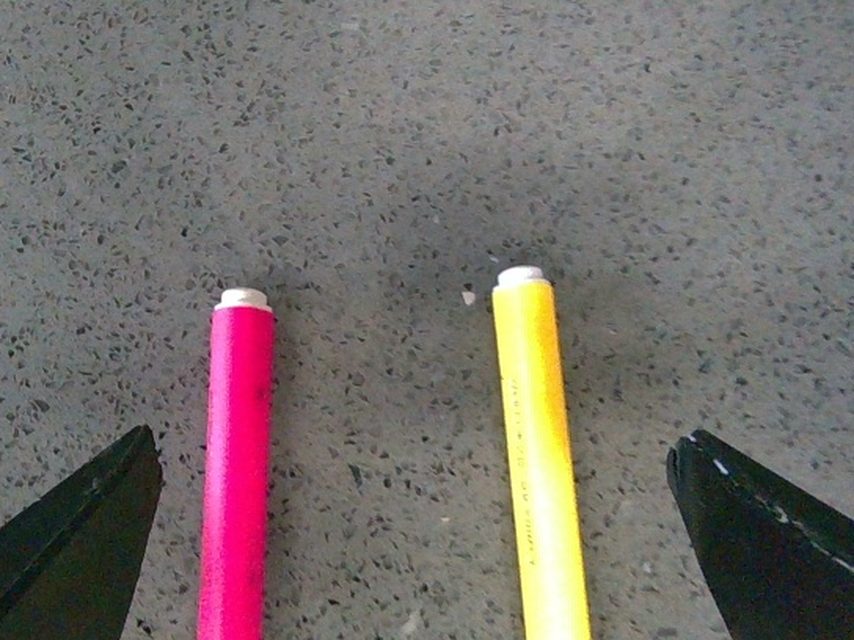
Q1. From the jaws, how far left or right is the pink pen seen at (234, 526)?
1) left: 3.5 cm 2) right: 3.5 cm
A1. 1)

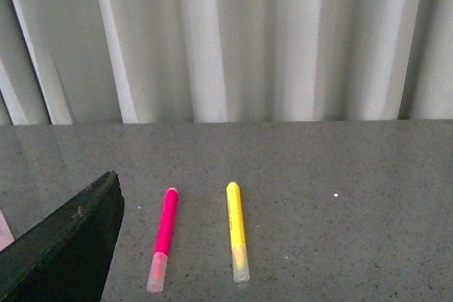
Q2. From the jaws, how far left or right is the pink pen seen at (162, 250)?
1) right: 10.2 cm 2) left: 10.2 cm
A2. 2)

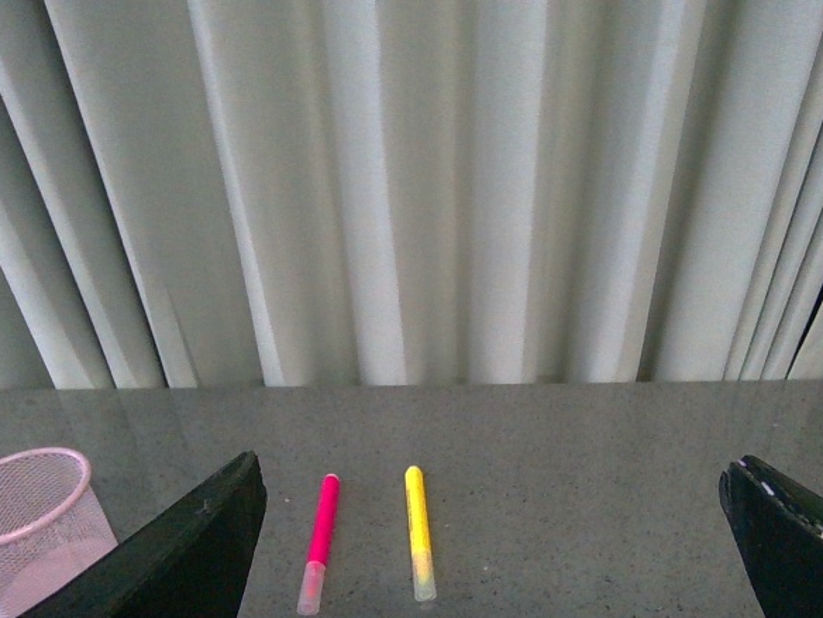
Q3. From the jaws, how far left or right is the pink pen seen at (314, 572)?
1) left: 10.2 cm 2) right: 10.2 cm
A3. 1)

